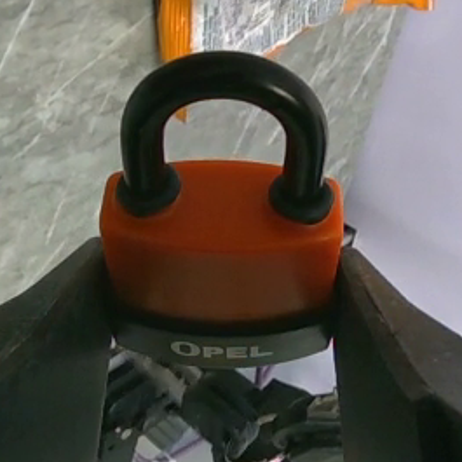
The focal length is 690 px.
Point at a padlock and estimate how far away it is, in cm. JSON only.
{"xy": [222, 248], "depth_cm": 11.5}
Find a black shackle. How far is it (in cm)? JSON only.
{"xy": [234, 75], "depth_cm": 10.1}
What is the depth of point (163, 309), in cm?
12.4
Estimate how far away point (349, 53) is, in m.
0.605
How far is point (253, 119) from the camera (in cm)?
52.5
